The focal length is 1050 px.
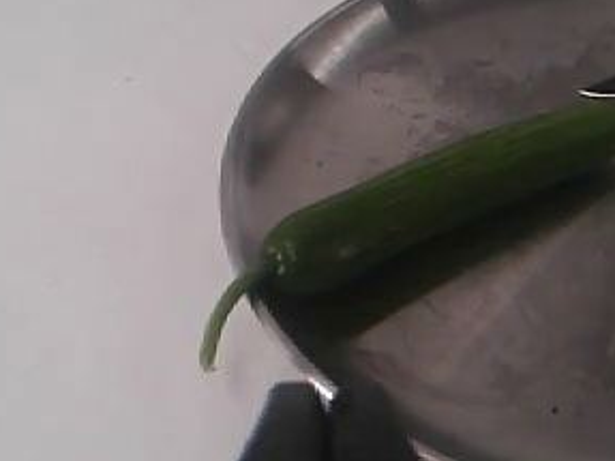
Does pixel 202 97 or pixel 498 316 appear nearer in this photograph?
pixel 498 316

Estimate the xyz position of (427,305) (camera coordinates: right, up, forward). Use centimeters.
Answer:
(3.4, -2.1, 29.8)

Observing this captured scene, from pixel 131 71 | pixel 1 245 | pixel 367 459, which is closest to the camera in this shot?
pixel 367 459

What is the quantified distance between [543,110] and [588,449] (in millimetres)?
130

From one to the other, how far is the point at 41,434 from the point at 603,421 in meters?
0.14

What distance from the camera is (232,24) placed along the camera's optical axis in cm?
42.7

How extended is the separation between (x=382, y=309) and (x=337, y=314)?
0.01m

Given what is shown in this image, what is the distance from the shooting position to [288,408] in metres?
0.11

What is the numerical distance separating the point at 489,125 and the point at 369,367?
106 millimetres

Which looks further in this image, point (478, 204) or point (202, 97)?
point (202, 97)

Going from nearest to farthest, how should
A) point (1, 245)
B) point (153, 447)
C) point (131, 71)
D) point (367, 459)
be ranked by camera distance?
point (367, 459) < point (153, 447) < point (1, 245) < point (131, 71)

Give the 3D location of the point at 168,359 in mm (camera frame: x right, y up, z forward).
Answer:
(-39, -36, 298)

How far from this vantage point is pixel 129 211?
0.35m

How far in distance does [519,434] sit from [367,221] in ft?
0.23

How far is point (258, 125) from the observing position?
0.36 meters

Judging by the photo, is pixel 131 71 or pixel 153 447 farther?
pixel 131 71

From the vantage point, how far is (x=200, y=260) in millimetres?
326

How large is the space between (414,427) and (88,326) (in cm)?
10.1

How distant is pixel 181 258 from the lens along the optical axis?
32.7cm

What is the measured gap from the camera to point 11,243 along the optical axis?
1.113 feet

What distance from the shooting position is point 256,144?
13.78 inches

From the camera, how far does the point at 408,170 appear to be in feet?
1.02

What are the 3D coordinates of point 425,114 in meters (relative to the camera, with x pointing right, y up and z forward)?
(0.040, 0.039, 0.355)
